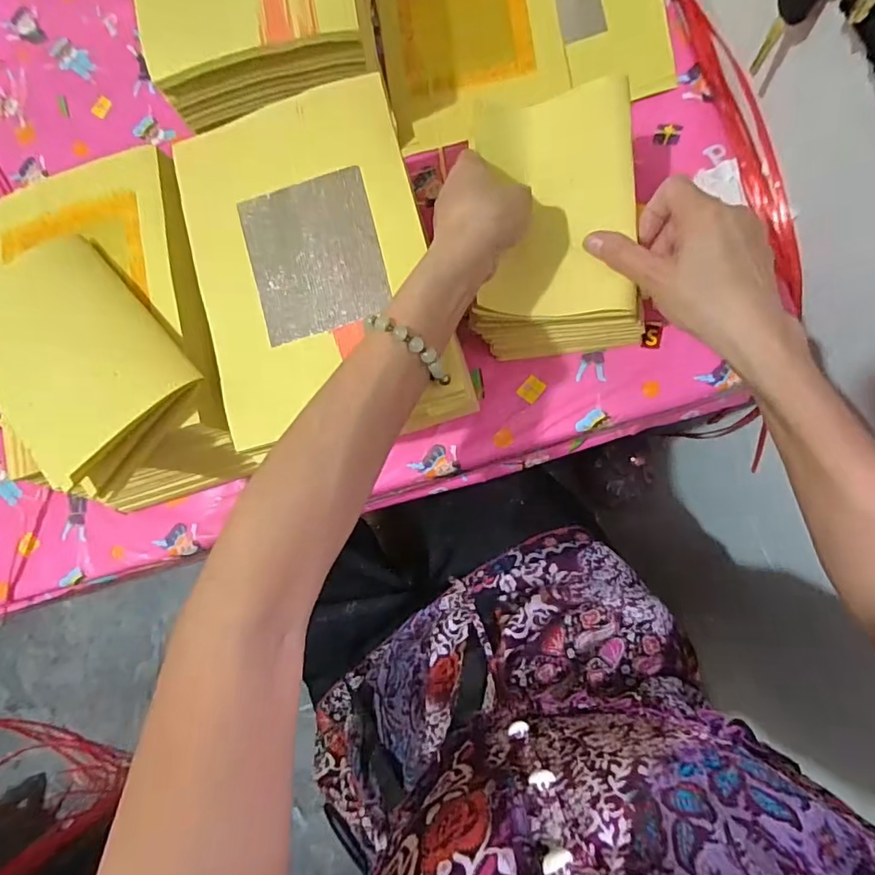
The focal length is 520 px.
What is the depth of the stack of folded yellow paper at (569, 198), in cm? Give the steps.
Endpoints: (545, 99), (560, 355)
Physical size ~ 19.7 cm
Size in pixels = sqrt((560 - 545)**2 + (355 - 99)**2) = 256 px
Depth = focal length * physical size / size in pixels = 520 * 19.7 / 256 = 40.0 cm
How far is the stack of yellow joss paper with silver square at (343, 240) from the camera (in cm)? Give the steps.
Endpoints: (305, 92), (409, 432)
Physical size ~ 27.9 cm
Size in pixels = sqrt((409 - 305)**2 + (432 - 92)**2) = 356 px
Depth = focal length * physical size / size in pixels = 520 * 27.9 / 356 = 40.8 cm
